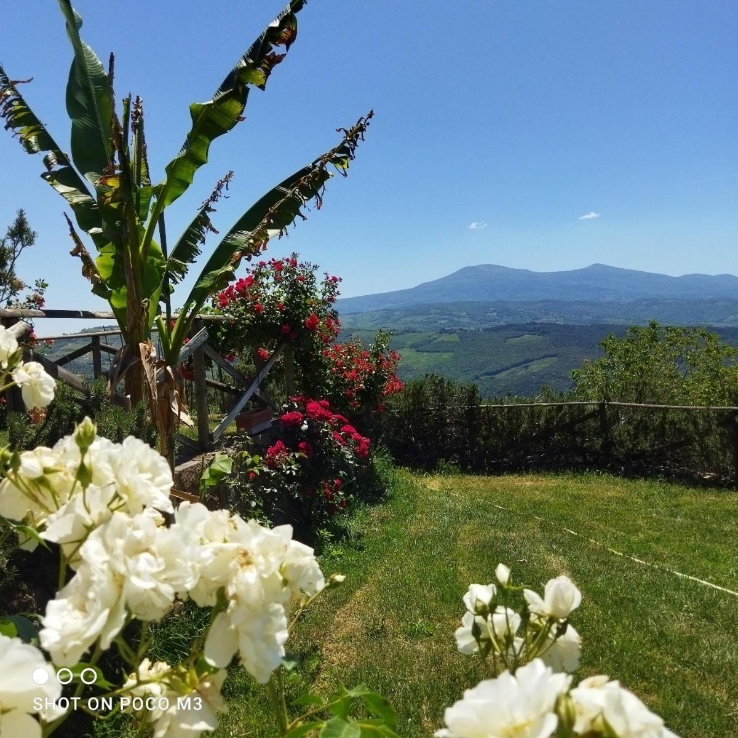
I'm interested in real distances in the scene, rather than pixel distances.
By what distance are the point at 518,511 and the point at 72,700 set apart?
7278mm

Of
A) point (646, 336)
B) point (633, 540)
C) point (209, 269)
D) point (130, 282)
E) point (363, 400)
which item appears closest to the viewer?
point (130, 282)

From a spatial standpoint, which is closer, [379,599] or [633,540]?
[379,599]

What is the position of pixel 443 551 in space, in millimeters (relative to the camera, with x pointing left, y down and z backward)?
(-723, 1771, -5551)

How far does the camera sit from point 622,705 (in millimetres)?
462

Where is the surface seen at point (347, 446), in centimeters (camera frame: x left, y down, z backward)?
(25, 88, -651)

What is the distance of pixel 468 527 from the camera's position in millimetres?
6348

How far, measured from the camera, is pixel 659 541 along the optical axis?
643 cm

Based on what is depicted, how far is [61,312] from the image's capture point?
156 inches

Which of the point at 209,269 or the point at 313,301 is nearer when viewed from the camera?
the point at 209,269

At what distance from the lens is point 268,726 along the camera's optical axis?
2.91m

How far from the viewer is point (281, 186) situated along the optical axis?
5352 mm

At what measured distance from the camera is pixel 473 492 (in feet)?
27.5

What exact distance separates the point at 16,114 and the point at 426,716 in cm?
495

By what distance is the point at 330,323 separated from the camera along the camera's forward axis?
298 inches

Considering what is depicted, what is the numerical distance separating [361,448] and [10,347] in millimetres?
5675

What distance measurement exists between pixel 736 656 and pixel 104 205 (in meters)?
5.18

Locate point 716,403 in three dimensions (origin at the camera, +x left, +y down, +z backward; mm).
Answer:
(-8528, 854, -14086)

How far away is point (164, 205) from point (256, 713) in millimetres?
3512

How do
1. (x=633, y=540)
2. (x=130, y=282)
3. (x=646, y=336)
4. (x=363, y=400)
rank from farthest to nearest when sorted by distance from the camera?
(x=646, y=336)
(x=363, y=400)
(x=633, y=540)
(x=130, y=282)

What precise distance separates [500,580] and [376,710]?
0.88 ft

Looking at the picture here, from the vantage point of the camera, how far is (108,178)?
144 inches

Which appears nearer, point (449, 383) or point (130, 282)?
point (130, 282)
